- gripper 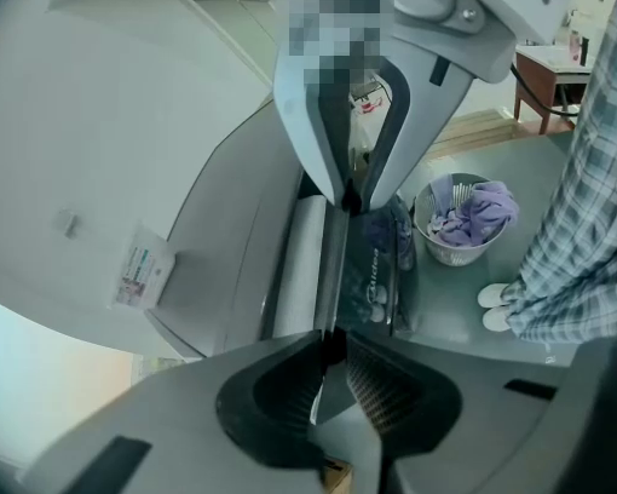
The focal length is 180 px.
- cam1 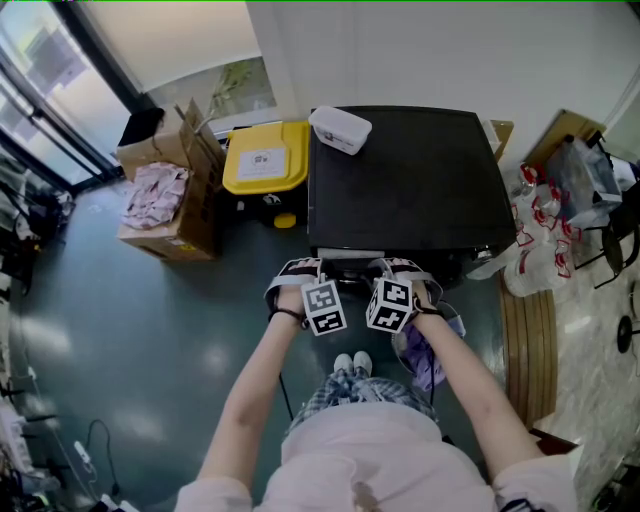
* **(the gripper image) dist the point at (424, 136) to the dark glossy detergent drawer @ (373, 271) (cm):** 9
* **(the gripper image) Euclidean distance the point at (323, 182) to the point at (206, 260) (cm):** 20
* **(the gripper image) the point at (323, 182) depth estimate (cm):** 12
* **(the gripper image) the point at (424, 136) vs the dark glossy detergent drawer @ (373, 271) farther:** dark glossy detergent drawer @ (373, 271)
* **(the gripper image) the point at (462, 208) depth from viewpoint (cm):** 65
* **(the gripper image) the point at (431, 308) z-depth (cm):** 73
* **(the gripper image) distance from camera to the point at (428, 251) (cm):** 81
